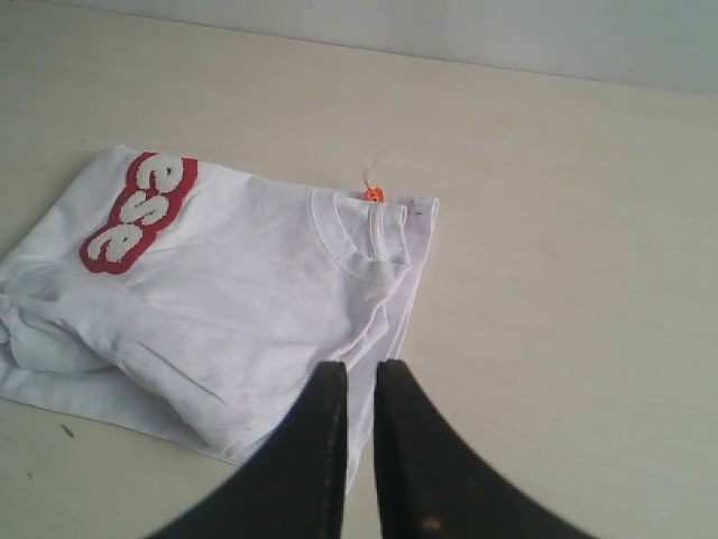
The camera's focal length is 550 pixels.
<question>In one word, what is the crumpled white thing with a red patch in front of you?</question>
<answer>Clothing</answer>
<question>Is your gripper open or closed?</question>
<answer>My gripper is slightly open, with a narrow gap between its fingers.</answer>
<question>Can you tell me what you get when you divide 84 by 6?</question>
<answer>Dividing 84 by 6 gives 14.</answer>
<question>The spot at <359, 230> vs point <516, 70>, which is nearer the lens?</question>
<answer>the spot at <359, 230></answer>
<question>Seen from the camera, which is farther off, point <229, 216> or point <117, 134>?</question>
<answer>point <117, 134></answer>
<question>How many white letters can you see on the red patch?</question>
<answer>There are three white letters on the red patch.</answer>
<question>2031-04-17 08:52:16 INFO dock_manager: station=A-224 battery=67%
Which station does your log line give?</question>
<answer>The log line gives station A-224.</answer>
